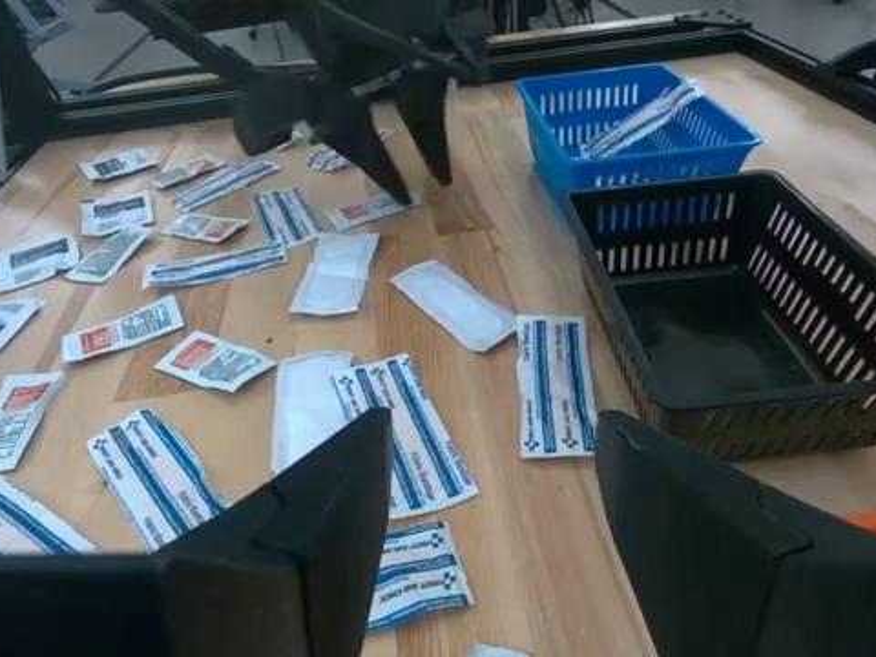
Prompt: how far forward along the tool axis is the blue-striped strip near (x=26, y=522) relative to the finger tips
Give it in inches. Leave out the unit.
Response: 4

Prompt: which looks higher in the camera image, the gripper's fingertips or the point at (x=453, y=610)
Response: the gripper's fingertips

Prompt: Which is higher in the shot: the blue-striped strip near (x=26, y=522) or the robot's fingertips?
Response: the robot's fingertips

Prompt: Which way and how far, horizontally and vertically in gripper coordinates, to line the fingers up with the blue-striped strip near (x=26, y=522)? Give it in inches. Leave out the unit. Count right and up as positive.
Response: -7, -4

